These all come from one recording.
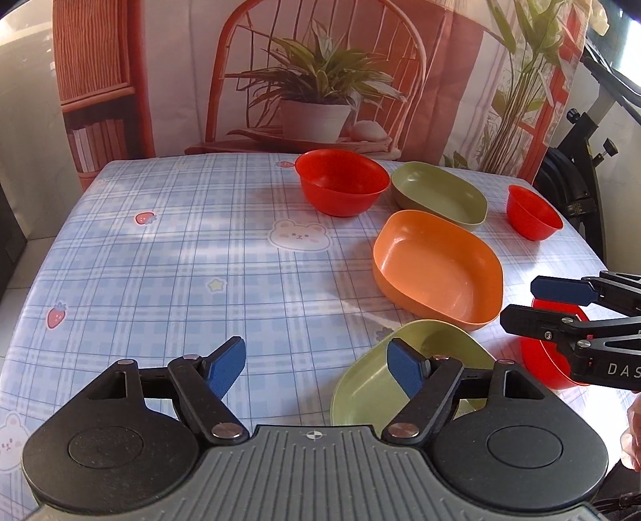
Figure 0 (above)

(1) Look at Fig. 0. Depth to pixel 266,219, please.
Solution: 314 mm
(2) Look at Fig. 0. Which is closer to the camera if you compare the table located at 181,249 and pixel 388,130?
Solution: the table located at 181,249
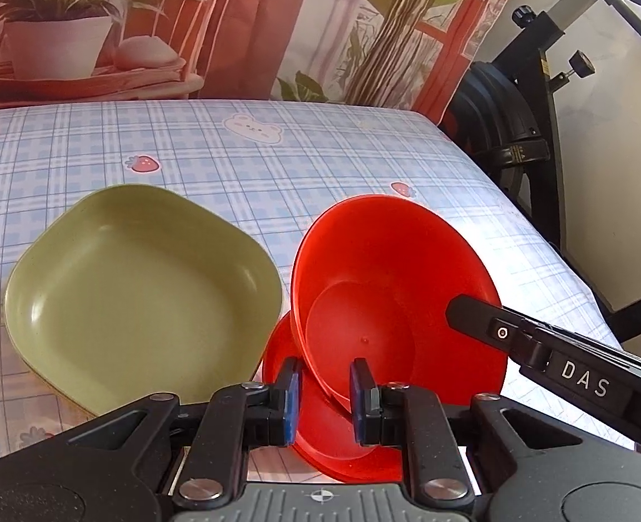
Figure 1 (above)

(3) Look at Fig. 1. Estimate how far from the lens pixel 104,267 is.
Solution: 227 mm
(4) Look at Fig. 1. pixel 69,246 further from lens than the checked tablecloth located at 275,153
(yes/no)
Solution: no
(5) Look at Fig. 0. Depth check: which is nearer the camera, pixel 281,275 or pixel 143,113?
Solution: pixel 281,275
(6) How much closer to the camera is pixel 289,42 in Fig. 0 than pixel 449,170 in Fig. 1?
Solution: 115 mm
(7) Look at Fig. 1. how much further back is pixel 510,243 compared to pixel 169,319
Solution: 208 mm
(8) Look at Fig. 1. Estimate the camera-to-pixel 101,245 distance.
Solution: 230 mm
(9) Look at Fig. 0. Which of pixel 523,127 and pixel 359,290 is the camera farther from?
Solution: pixel 523,127
